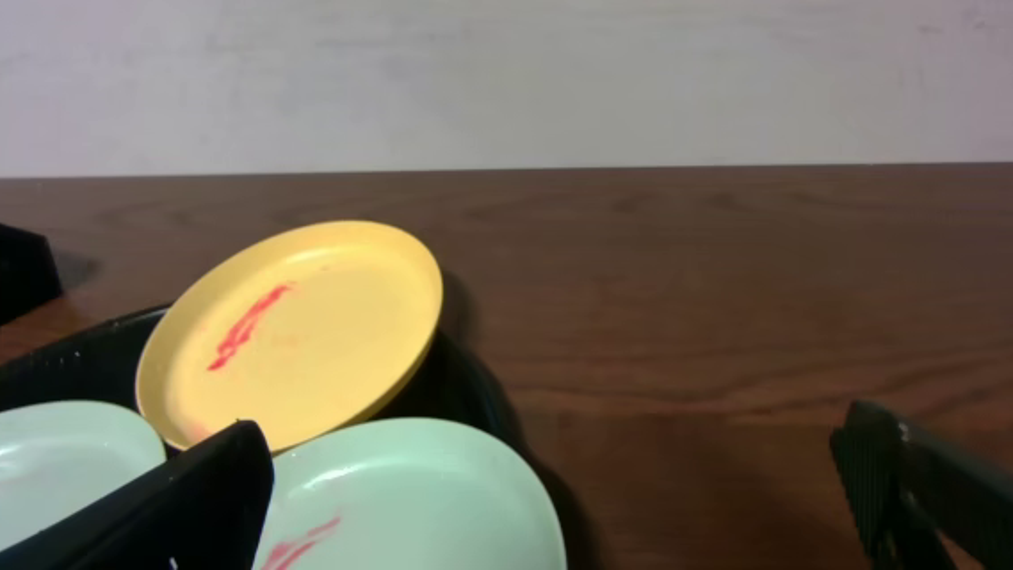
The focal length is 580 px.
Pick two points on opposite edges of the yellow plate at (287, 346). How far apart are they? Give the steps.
Real size ≈ 17.6 cm
Opposite edges: (137, 397), (441, 280)
Apparent size = √((441 - 137)² + (397 - 280)²) = 326 px
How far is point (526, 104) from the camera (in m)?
0.580
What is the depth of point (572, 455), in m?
0.298
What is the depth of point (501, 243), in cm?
49.5
